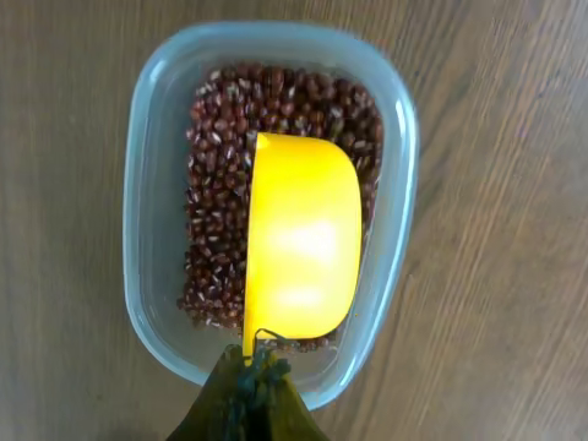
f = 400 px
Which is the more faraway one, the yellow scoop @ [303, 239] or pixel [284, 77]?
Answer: Pixel [284, 77] is further.
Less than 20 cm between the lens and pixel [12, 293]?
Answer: No
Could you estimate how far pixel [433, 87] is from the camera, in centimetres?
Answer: Maybe 19.9 cm.
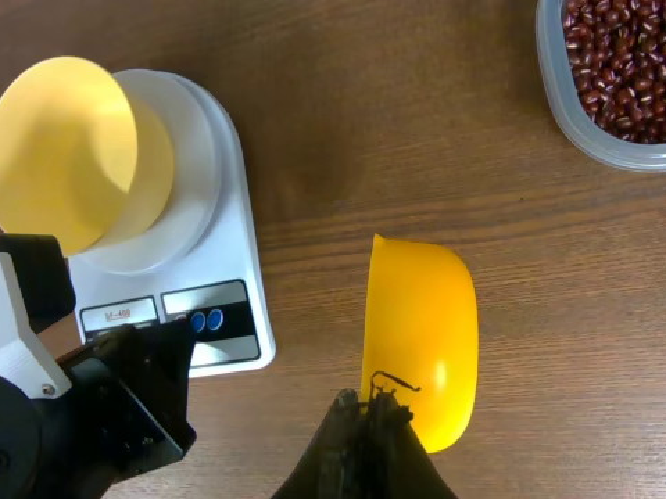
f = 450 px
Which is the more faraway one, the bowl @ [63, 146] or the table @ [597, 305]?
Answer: The bowl is further.
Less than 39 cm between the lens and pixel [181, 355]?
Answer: Yes
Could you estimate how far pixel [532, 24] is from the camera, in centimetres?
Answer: Maybe 26.7 cm.
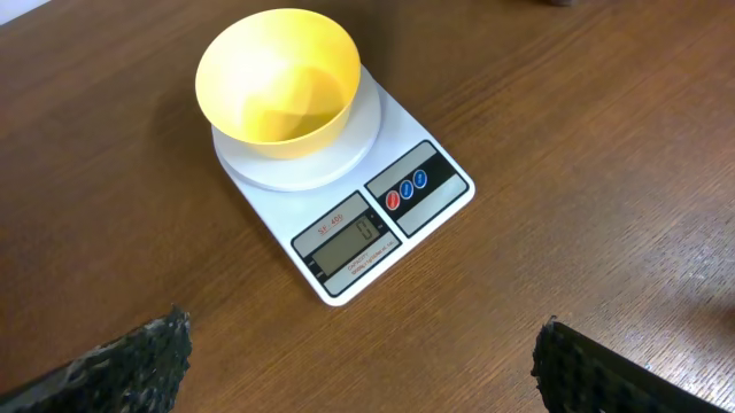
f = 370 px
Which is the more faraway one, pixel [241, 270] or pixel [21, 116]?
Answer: Pixel [21, 116] is further.
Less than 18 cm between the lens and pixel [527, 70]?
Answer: No
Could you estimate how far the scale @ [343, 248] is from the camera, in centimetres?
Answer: Maybe 28.8 cm.
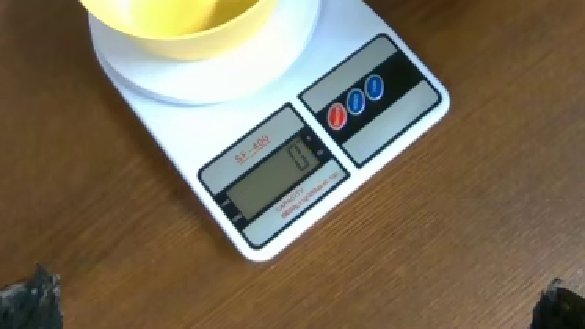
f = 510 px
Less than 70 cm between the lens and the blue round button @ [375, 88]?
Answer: Yes
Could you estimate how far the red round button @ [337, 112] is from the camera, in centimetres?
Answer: Maybe 29.7 cm.
